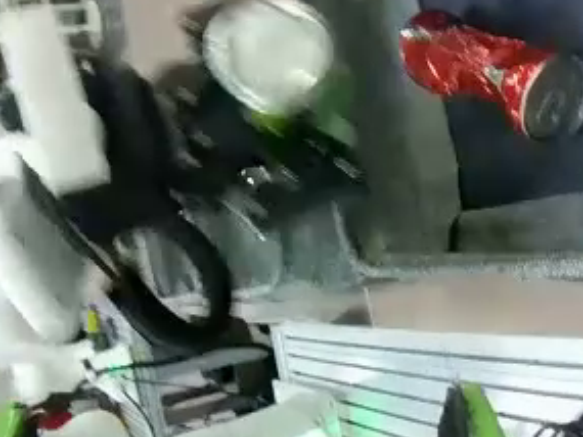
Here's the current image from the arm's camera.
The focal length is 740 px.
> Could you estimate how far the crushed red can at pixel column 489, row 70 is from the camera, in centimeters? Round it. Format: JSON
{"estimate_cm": 41}
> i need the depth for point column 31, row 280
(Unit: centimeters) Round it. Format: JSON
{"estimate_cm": 33}
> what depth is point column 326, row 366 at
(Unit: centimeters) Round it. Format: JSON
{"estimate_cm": 109}
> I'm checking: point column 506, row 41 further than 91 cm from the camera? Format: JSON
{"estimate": false}
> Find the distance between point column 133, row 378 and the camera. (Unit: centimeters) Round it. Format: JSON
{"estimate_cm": 233}
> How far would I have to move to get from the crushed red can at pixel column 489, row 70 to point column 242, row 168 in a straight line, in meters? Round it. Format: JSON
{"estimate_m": 0.16}
